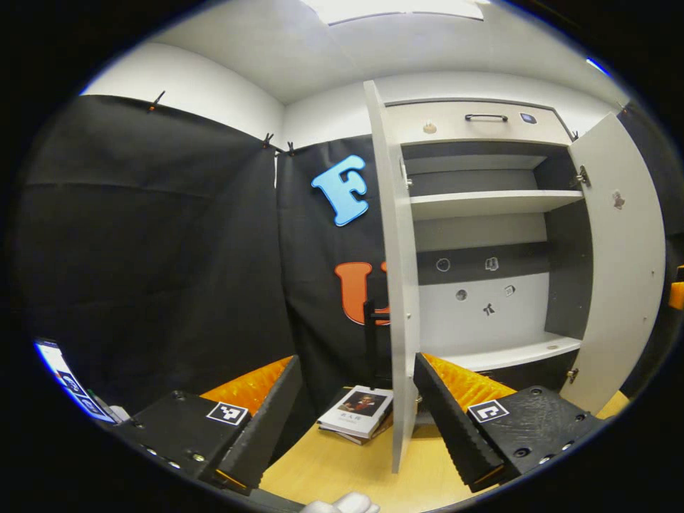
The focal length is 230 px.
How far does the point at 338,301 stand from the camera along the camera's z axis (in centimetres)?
91.2

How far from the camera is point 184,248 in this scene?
2.060 feet

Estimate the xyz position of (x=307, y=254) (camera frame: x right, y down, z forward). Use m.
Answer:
(-0.146, -0.012, 0.949)

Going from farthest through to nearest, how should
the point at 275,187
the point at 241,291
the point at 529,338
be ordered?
the point at 275,187 → the point at 241,291 → the point at 529,338

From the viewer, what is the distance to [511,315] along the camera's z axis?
529 mm

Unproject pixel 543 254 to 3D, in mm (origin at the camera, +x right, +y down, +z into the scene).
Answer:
(611, -12, 496)

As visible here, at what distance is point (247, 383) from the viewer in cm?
10.1

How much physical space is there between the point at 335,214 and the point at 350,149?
1.147 ft

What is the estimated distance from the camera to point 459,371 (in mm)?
105

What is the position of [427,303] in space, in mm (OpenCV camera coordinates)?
(243, 155, 610)

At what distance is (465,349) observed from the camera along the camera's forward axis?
0.568 m

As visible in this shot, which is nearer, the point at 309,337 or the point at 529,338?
the point at 529,338

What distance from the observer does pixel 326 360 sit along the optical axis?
92.9 cm

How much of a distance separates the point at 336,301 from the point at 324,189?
53.2 centimetres

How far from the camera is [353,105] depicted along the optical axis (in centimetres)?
125.7

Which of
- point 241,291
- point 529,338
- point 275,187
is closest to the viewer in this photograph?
point 529,338

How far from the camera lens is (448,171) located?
58.5cm

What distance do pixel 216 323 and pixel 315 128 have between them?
1455 millimetres

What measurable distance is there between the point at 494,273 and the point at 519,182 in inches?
13.60

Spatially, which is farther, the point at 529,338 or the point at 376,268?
the point at 376,268

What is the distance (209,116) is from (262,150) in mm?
520

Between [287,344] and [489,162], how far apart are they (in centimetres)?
111.9

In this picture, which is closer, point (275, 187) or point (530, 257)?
point (530, 257)
